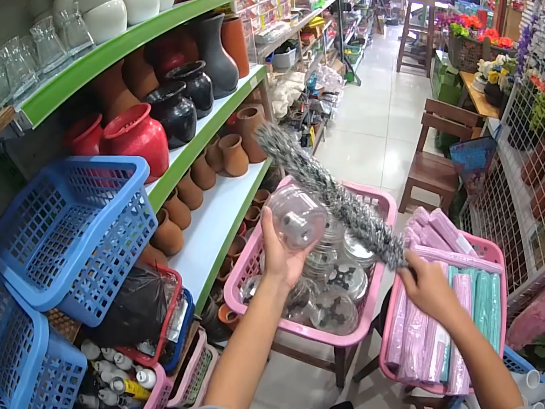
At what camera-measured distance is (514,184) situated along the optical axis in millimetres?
889

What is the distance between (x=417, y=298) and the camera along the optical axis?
354 millimetres

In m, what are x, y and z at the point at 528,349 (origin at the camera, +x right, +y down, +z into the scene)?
(0.957, 0.551, 0.644)

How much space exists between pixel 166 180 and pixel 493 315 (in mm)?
884

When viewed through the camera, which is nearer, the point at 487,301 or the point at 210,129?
the point at 487,301

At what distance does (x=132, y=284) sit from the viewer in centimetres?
61.4

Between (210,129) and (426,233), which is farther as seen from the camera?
(210,129)

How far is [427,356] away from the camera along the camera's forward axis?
18.64 inches

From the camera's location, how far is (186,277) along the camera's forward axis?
91.9cm

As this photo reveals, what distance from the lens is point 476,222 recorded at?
1284mm

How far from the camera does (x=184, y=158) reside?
2.345 feet

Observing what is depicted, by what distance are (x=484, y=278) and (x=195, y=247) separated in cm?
93.2

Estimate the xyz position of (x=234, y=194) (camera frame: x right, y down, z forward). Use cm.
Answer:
(-15.7, -4.4, 118.6)

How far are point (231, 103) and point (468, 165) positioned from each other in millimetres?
1146

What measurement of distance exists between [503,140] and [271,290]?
52.99 inches

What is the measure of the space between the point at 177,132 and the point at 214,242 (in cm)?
45.6

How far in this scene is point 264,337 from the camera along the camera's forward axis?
1.224 feet

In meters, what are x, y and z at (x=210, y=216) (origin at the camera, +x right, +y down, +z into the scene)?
(-0.243, 0.046, 1.109)

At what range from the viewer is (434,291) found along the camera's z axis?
34.4 centimetres

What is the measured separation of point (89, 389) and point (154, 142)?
2.290 ft
